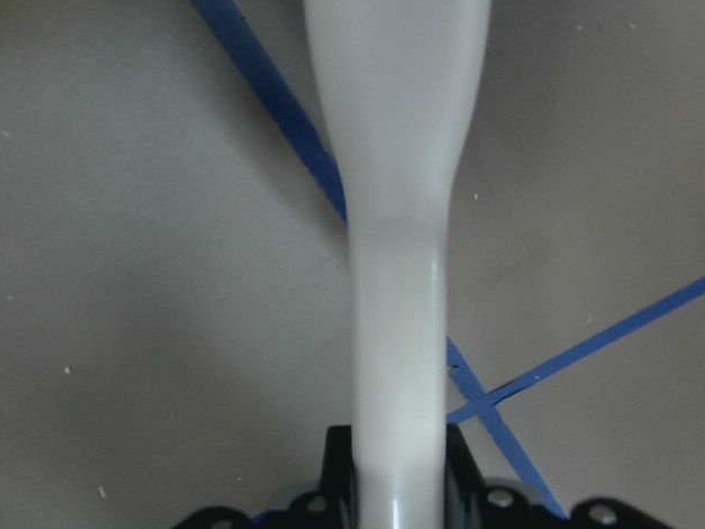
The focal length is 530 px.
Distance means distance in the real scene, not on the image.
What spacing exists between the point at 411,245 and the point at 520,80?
92 mm

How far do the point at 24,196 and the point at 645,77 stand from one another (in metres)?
0.211

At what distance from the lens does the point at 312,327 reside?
0.213 meters

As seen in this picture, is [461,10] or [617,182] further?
[617,182]

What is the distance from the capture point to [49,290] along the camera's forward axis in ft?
0.614

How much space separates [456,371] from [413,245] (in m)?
0.136

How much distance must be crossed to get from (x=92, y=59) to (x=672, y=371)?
0.282 m

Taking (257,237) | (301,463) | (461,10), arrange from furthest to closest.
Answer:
1. (301,463)
2. (257,237)
3. (461,10)

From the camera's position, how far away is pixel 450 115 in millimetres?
111

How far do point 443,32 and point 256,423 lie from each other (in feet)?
0.609

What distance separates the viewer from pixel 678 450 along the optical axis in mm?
295

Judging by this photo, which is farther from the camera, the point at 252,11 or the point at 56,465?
the point at 56,465

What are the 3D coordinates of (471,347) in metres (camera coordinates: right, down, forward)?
(0.053, 0.037, 0.232)

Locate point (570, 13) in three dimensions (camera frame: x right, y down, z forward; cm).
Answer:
(6.9, -7.9, 16.6)

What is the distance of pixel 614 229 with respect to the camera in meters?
0.212

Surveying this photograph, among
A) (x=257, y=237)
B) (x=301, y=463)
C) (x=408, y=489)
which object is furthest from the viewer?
(x=301, y=463)

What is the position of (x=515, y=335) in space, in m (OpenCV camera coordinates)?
(0.072, 0.031, 0.232)

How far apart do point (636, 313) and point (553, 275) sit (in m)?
0.052

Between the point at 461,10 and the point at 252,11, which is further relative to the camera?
the point at 252,11

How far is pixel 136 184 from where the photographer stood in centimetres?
17.3

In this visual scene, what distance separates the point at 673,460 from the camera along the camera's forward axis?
0.983 feet

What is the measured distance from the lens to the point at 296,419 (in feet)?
0.781

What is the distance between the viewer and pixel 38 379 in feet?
0.674
